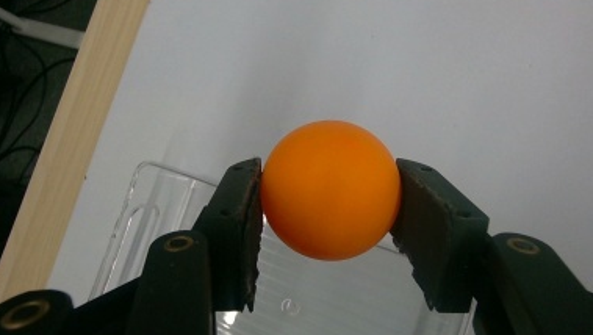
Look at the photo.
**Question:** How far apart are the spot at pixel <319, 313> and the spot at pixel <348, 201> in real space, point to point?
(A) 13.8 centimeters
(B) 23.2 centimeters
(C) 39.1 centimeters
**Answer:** B

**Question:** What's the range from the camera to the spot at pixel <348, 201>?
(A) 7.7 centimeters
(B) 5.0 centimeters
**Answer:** A

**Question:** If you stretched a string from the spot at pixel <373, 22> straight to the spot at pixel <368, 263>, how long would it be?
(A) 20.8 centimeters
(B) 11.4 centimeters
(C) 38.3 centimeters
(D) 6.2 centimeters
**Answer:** A

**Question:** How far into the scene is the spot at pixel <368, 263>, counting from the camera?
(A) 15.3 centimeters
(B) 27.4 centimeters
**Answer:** B

